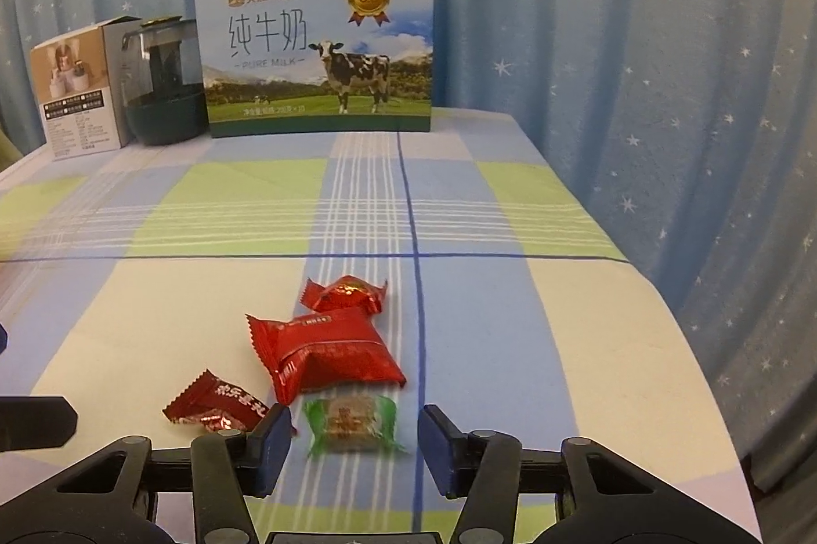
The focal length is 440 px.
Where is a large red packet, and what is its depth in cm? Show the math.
Pixel: (311, 352)
Opposite edges: (261, 361), (382, 340)
Size in the image = sqrt((382 - 261)**2 + (361 - 340)**2) = 123 px
True size ~ 5.6 cm
Depth = focal length * true size / size in the image = 440 * 5.6 / 123 = 20.0 cm
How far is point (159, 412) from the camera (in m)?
0.19
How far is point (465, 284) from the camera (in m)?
0.26
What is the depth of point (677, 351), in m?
0.21
